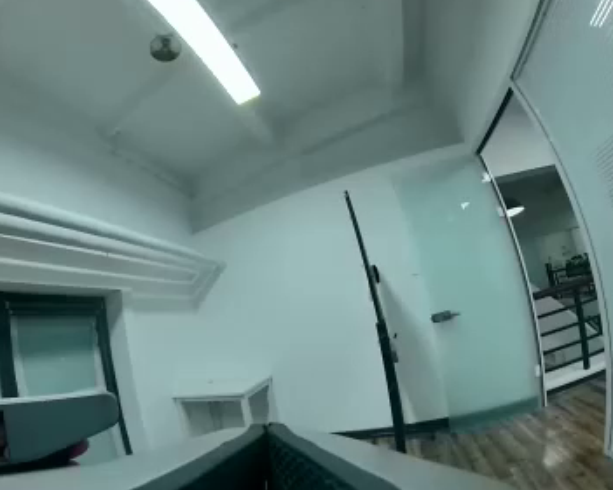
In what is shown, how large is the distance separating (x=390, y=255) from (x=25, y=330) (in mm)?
3050

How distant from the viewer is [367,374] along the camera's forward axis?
218.6 cm

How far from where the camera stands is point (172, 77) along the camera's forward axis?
6.140 feet

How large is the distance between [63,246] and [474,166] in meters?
3.434

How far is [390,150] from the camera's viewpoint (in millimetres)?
2704

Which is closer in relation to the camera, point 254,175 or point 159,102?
point 159,102

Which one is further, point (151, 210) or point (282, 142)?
point (282, 142)

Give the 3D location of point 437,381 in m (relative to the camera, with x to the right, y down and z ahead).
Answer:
(1.182, 1.129, 2.022)

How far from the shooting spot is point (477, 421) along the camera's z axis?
1.828 metres

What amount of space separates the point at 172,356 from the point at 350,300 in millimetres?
1812

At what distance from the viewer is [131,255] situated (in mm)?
1854

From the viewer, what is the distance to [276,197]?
288.8cm

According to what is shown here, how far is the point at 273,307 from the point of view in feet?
8.363

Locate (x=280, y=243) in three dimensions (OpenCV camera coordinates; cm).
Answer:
(-26.4, -2.1, 268.7)

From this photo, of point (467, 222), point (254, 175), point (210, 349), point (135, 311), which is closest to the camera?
point (135, 311)

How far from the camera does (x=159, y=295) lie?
2319 millimetres

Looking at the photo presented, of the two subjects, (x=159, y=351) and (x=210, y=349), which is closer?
(x=159, y=351)

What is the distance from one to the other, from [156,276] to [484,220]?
310.7 centimetres

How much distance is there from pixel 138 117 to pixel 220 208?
1.345 meters

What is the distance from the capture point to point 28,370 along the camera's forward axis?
1090 millimetres

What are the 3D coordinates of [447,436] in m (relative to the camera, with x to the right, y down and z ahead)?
(1.258, 1.529, 1.753)

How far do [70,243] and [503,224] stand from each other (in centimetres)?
339.4

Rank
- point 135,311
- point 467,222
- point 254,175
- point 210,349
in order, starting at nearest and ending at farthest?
point 135,311 < point 467,222 < point 210,349 < point 254,175
